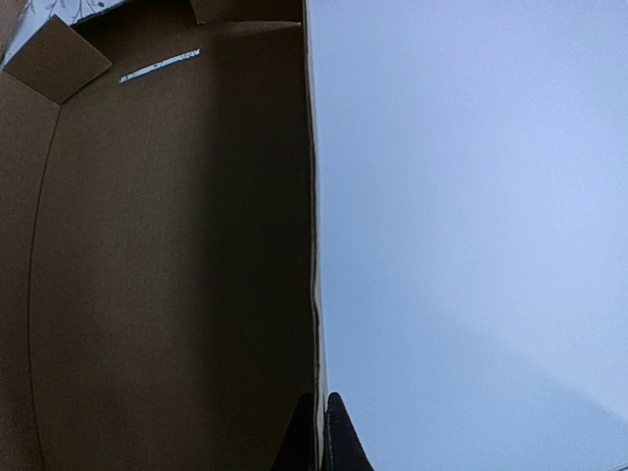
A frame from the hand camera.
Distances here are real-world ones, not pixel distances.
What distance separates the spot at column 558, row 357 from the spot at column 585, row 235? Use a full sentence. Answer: The straight-line distance between the spot at column 558, row 357 and the spot at column 585, row 235 is 23.5 centimetres.
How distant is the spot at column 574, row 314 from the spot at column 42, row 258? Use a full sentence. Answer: As the crow flies, the spot at column 42, row 258 to the spot at column 574, row 314 is 75.2 centimetres.
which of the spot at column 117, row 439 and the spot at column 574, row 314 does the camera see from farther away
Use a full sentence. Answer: For the spot at column 117, row 439 versus the spot at column 574, row 314, the deeper object is the spot at column 574, row 314.
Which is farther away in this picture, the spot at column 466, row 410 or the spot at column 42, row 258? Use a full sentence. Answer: Measured from the camera, the farther of the spot at column 466, row 410 and the spot at column 42, row 258 is the spot at column 466, row 410.
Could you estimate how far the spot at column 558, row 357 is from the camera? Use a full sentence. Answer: The distance between the camera and the spot at column 558, row 357 comes out to 49.0 centimetres.
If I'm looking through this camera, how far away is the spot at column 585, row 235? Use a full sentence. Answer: Along the camera's viewing axis, the spot at column 585, row 235 is 48.6 centimetres out.
